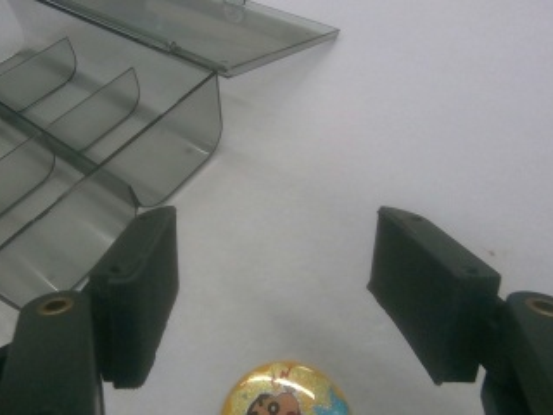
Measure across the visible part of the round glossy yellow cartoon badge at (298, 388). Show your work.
Actual span ≈ 3.5 cm
Endpoints: (234, 388), (336, 388)
Span in the image = 336 - 234 = 102 px
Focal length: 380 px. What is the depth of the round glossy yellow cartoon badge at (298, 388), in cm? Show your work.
Distance from the camera = focal length × actual span / span in the image = 380 × 3.5 / 102 = 13.0 cm
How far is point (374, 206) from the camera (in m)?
0.176
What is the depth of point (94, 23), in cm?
19.8
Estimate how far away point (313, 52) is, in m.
0.249
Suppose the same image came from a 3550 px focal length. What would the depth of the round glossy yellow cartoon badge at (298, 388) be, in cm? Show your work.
Distance from the camera = focal length × actual span / span in the image = 3550 × 3.5 / 102 = 121.8 cm
